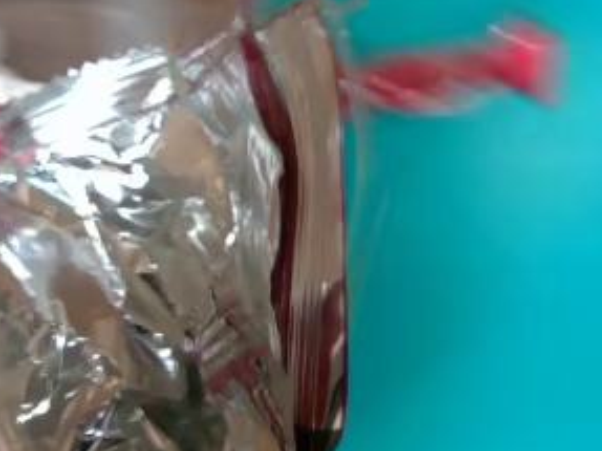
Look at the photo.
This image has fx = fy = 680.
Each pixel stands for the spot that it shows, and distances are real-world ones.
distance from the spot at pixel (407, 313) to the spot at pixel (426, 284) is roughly 0.6 in
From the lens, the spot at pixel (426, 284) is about 11.1 in away.
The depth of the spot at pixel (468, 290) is 11.0 in.
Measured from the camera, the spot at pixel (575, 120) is 10.4 in away.
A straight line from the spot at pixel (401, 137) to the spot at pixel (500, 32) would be 2.1 in long.
